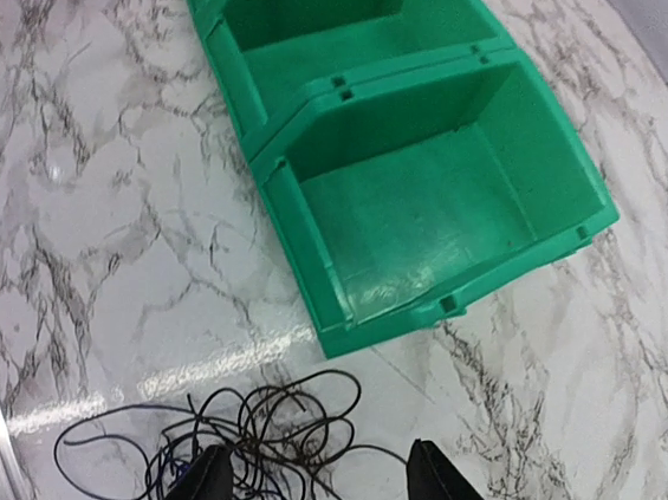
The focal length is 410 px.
Of the spot at (66, 480) and the spot at (99, 110), the camera is closer to the spot at (66, 480).
The spot at (201, 201) lies at roughly 0.258 metres from the camera.
Seen from the camera, the spot at (284, 324) lies at a depth of 0.243 metres.
The picture puts the spot at (286, 369) at a depth of 0.236 metres.
Between the spot at (350, 388) and the spot at (611, 242), the one that lies farther from the camera is the spot at (611, 242).
